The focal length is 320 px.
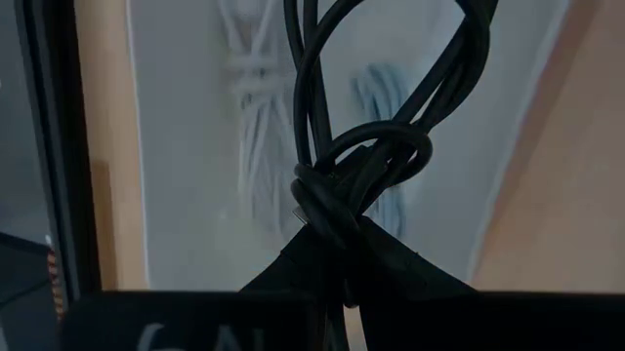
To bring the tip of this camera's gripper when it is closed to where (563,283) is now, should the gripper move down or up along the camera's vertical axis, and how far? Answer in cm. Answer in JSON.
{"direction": "down", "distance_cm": 4.2}

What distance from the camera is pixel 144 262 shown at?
0.799 feet

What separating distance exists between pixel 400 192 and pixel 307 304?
0.154 m

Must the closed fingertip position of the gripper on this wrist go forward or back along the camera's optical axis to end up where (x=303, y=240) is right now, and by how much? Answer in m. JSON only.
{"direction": "back", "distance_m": 0.026}

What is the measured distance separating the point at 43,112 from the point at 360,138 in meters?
0.216

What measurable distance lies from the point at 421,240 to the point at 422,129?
107 millimetres

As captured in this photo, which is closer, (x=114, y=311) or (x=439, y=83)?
(x=114, y=311)

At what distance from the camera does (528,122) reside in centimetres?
15.8

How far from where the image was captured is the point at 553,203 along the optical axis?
170 mm

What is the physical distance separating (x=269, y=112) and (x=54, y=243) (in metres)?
0.211

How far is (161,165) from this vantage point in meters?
0.211

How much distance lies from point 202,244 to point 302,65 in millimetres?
164

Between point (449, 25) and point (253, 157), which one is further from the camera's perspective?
point (253, 157)

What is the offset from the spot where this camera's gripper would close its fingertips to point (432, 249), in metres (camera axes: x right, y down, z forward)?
(0.061, 0.023, 0.081)

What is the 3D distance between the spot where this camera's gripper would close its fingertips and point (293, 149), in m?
0.084

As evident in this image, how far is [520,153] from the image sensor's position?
0.537ft

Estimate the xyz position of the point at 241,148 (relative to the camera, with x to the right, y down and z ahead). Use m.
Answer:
(-0.045, -0.018, 0.193)

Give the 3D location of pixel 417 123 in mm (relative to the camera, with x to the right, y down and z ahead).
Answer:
(34, -18, 104)

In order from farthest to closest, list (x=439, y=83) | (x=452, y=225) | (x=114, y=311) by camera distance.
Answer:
(x=452, y=225) > (x=439, y=83) > (x=114, y=311)

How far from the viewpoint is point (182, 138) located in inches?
7.92

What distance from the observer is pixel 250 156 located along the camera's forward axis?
7.59 inches

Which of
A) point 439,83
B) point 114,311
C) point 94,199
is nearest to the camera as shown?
point 114,311

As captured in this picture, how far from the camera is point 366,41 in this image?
0.514ft

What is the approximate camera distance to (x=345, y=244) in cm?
8.9

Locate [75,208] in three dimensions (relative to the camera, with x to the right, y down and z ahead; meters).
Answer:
(-0.175, 0.021, 0.229)

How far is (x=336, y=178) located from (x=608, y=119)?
0.146 m

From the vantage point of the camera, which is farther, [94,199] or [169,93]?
[94,199]
